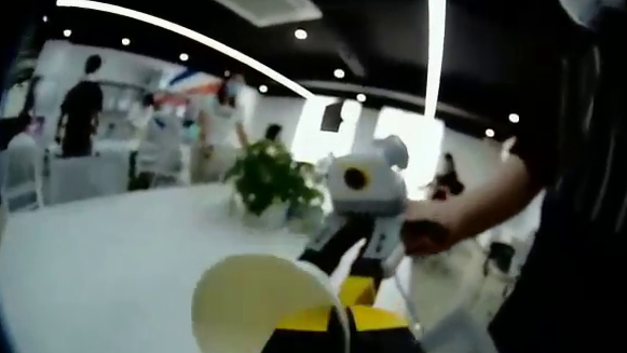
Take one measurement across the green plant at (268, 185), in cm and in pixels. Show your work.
True span ≈ 26.7 cm
Edge pixels: (243, 203), (300, 163)
Span in pixels = √((300 − 243)² + (203 − 163)²) = 70 px
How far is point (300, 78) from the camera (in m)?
4.822
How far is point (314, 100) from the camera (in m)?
5.572
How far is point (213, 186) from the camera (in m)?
1.223
